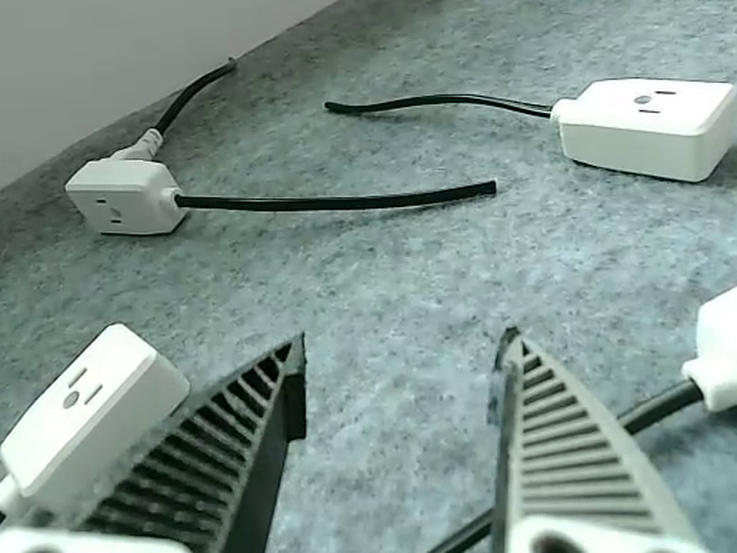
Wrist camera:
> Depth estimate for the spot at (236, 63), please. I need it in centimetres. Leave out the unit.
41.3
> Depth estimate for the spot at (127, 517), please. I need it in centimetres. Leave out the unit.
8.0
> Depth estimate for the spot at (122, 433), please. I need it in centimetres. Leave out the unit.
17.3
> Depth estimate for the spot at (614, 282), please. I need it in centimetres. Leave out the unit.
18.1
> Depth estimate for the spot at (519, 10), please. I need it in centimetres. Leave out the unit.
34.9
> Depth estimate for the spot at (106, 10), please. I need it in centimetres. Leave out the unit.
36.8
